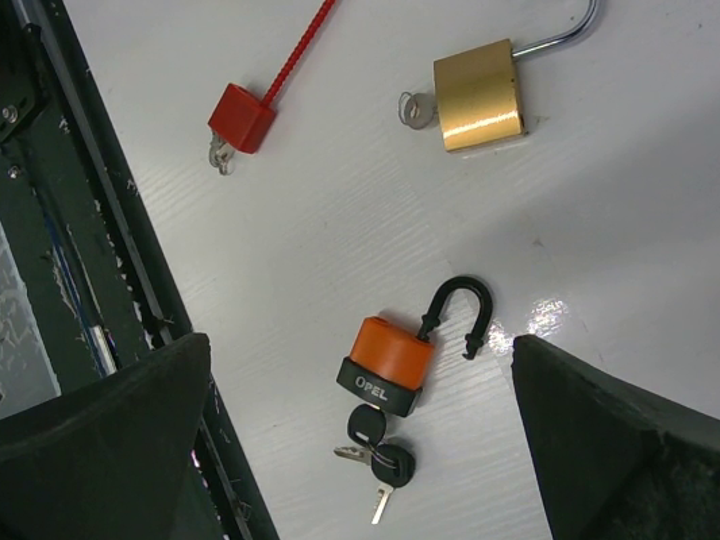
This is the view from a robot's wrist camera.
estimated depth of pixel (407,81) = 29.5 cm.
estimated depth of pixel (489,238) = 27.8 cm.
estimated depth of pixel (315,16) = 31.1 cm.
